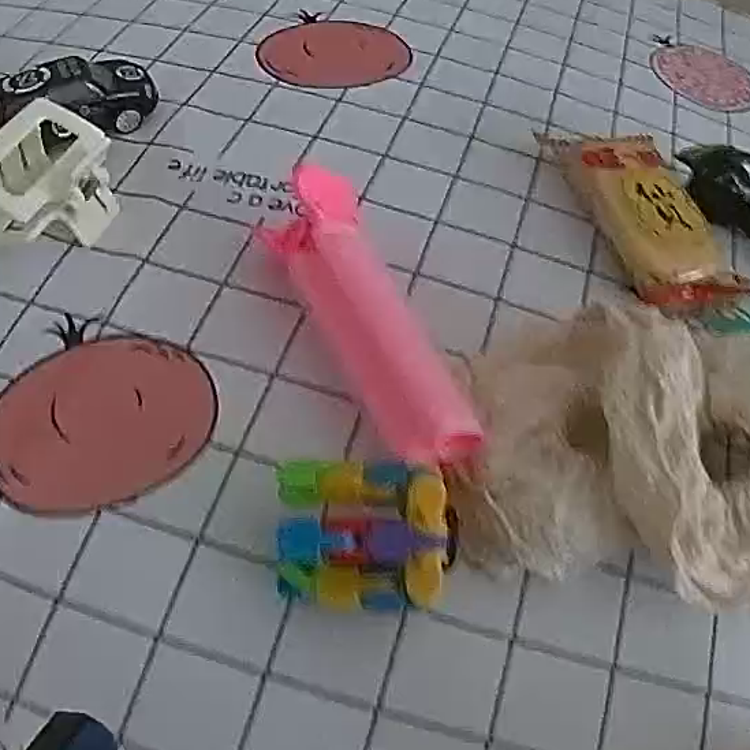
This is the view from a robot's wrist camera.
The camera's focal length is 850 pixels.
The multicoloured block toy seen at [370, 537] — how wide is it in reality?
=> 41 mm.
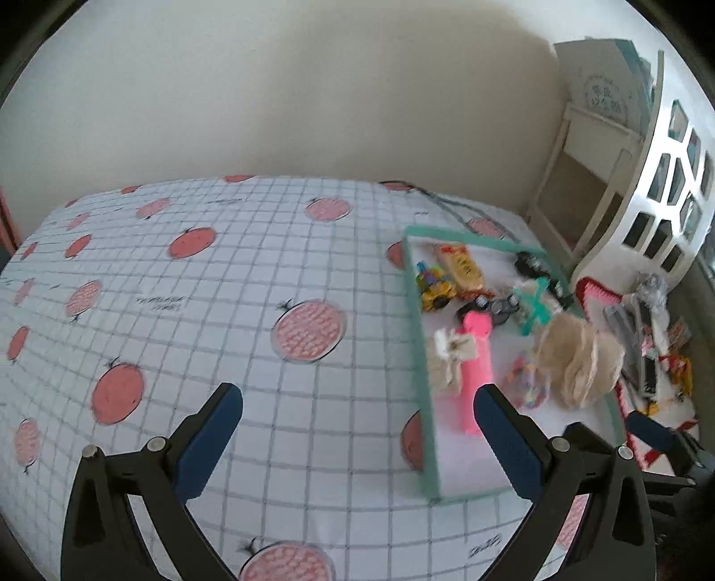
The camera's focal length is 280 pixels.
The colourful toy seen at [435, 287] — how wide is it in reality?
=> 31 mm.
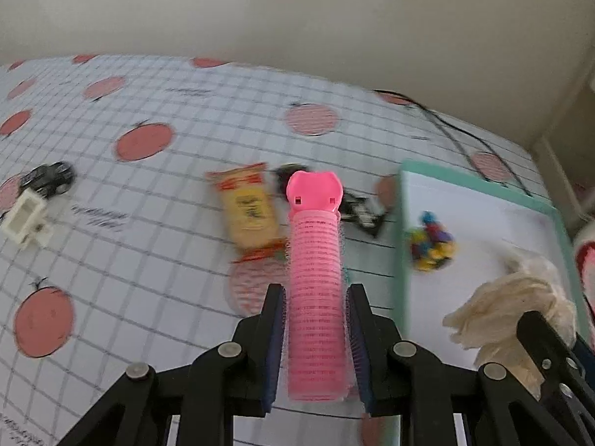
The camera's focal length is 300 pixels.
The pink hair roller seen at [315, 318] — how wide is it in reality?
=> 21 mm.
